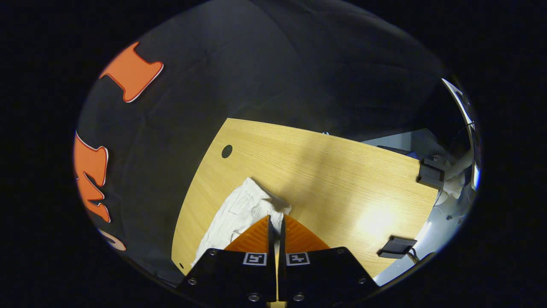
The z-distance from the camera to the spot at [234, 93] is 52.8 cm.
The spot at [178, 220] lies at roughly 45.7 cm from the camera.
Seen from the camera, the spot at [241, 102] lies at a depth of 57.4 cm.
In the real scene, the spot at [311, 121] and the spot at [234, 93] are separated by 48.1 cm, point to point.
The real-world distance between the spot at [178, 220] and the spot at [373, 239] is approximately 71.4 cm.
